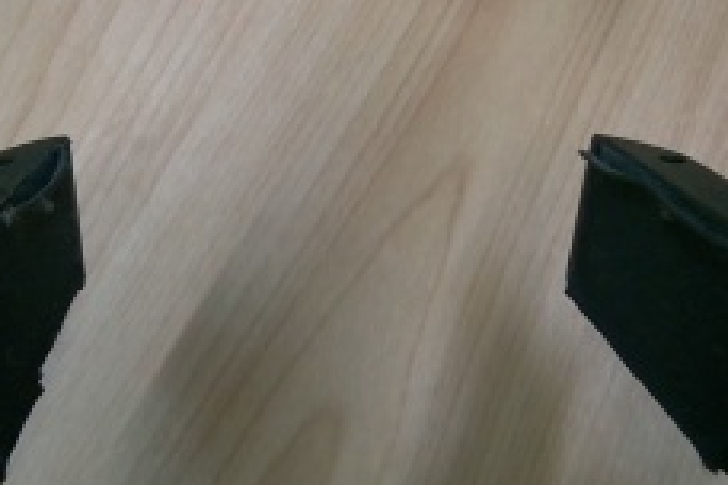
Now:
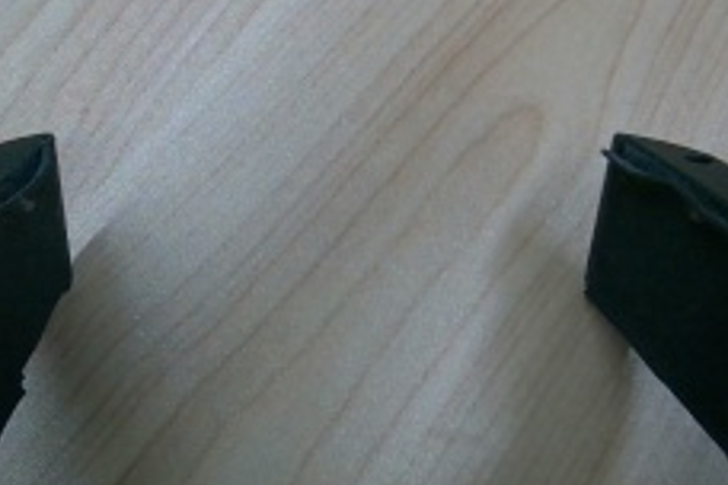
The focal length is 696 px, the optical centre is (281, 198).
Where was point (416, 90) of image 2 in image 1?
[220, 400]
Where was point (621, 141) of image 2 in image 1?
on the gripper
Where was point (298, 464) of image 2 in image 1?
out of view
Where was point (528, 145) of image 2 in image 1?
[330, 449]
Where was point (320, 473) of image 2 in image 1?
out of view
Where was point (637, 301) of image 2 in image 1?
on the gripper
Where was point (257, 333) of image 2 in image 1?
out of view
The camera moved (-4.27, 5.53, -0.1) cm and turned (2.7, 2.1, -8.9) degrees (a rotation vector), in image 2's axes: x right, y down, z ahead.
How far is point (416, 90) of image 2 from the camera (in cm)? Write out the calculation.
Same point in image 1: (220, 400)
Lens distortion: small
With the camera's turn undone = (220, 400) rotated by (-2.7, -2.1, 8.9) degrees = (159, 423)
Shift in y = 423 - 90 = 333 px
Pixels from centre = 423 - 198 = 225 px
Depth = (focal length · move down - pixels from centre · move ahead) / shift = (696 · 5.53 - 225 · (-0.1)) / 333 = (3848.88 - (-22.5)) / 333 = 3871.38 / 333 = 11.6 cm
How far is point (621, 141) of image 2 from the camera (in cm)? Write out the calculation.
Same point in image 1: it moves with the camera, so can't triangulate
Depth by eye ≈ 8.9 cm
